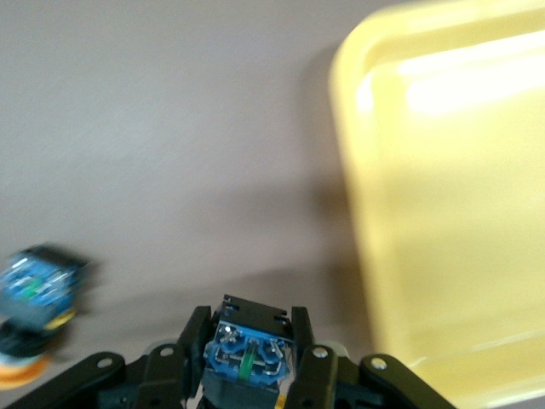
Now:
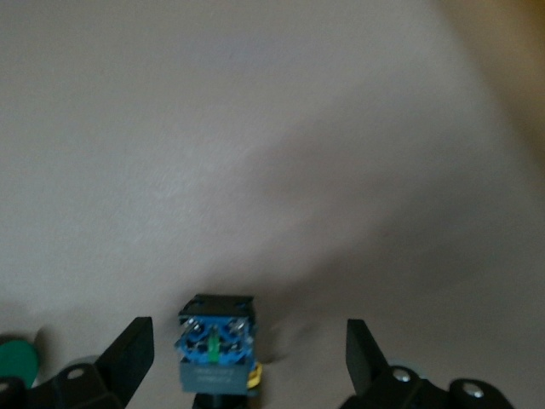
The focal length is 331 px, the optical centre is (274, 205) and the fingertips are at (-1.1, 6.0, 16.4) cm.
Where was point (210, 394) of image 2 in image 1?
[12, 325]
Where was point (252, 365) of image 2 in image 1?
[61, 311]
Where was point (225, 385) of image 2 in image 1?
[25, 322]
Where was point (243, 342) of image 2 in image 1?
[59, 291]
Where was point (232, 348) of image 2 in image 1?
[46, 293]
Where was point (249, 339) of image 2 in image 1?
[66, 291]
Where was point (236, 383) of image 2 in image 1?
[34, 322]
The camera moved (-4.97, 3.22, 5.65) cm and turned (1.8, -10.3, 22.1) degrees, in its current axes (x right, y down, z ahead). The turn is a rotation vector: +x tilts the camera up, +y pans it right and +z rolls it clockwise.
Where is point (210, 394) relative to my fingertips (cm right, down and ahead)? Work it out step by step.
Same point in image 1: (12, 325)
Lens distortion: small
Without the rotation = (12, 325) rotated by (-1.8, 10.3, -22.1) degrees = (151, 396)
Parallax in x = 151 - 210 = -59 px
Pixels from centre = 151 - 274 = -123 px
Depth = (focal length * move right - pixels from centre * move ahead) / parallax = (331 * (-4.97) - (-123) * 5.65) / (-59) = (-1645.07 - (-694.95)) / (-59) = -950.12 / (-59) = 16.1 cm
Right of the camera = (x - centre x) * depth / focal length = (210 - 274) * 16.1 / 331 = -3.1 cm
Down from the camera = (y - centre y) * depth / focal length = (394 - 205) * 16.1 / 331 = 9.2 cm
Offset = (right, down, depth) - fingertips = (-3.1, 9.2, 16.1) - (-1.1, 6.0, 16.4) = (-2.0, 3.2, -0.3) cm
Between the fingers? no
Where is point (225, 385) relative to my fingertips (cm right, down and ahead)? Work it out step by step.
Same point in image 1: (25, 322)
Lens distortion: small
Without the rotation = (25, 322) rotated by (-1.8, 10.3, -22.1) degrees = (160, 390)
Parallax in x = 160 - 225 = -65 px
Pixels from centre = 160 - 274 = -114 px
Depth = (focal length * move right - pixels from centre * move ahead) / parallax = (331 * (-4.97) - (-114) * 5.65) / (-65) = (-1645.07 - (-644.1)) / (-65) = -1000.97 / (-65) = 15.4 cm
Right of the camera = (x - centre x) * depth / focal length = (225 - 274) * 15.4 / 331 = -2.3 cm
Down from the camera = (y - centre y) * depth / focal length = (385 - 205) * 15.4 / 331 = 8.4 cm
Offset = (right, down, depth) - fingertips = (-2.3, 8.4, 15.4) - (-1.1, 6.0, 16.4) = (-1.2, 2.4, -1.0) cm
Between the fingers? no
